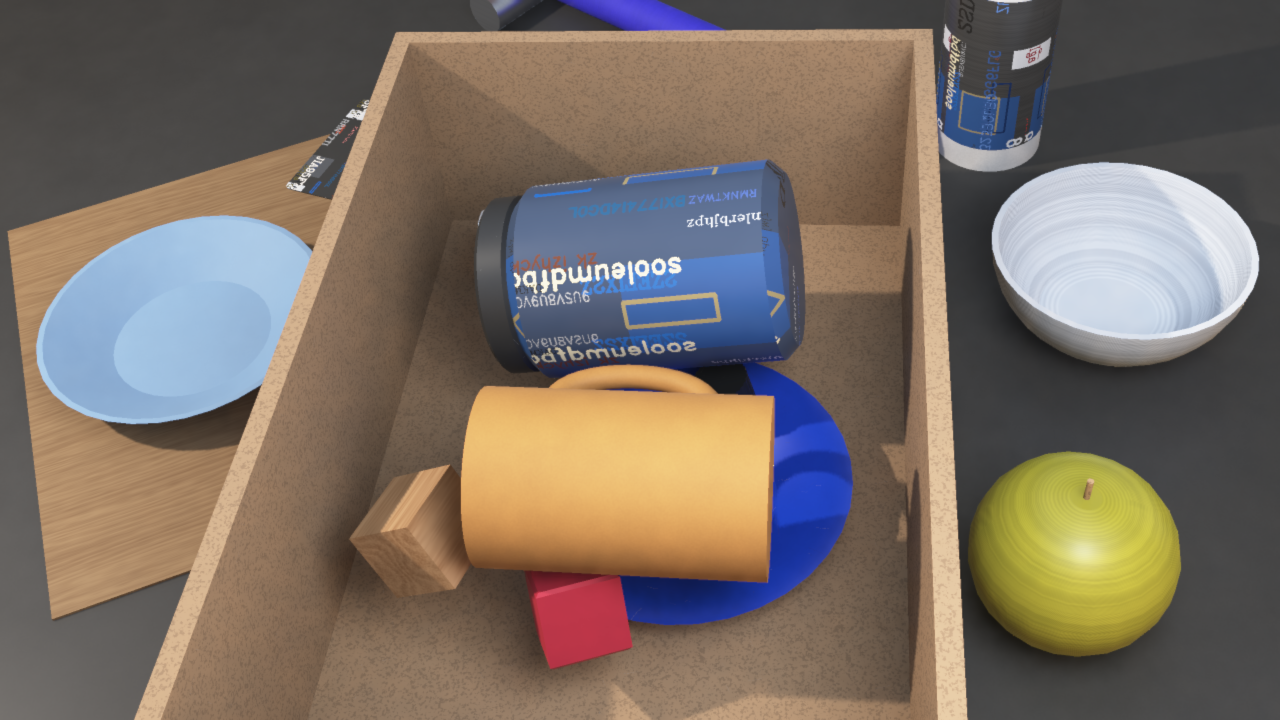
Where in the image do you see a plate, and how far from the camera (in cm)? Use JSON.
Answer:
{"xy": [172, 319], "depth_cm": 73.1}

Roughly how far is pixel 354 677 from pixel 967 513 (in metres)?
0.274

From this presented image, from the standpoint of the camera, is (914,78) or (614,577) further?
(914,78)

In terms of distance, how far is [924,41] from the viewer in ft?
2.121

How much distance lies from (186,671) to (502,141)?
34.8 centimetres

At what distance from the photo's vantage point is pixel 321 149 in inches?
32.37

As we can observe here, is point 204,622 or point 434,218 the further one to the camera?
point 434,218

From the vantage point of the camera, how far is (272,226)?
2.451ft

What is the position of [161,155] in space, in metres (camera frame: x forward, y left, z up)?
(0.835, 0.287, 0.123)

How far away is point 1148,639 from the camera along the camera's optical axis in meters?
0.566

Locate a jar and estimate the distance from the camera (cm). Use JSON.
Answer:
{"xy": [643, 271], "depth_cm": 57.9}

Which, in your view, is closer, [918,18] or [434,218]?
[434,218]

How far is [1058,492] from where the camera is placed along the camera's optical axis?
0.529 m

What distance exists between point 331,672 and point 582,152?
293 mm

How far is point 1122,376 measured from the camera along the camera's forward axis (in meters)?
0.659

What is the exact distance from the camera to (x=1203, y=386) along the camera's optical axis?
0.651 meters

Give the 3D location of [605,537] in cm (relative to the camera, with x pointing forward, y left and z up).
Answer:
(50.0, 1.2, -6.4)

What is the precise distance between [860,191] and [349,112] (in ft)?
1.063

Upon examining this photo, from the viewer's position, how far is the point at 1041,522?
1.720ft
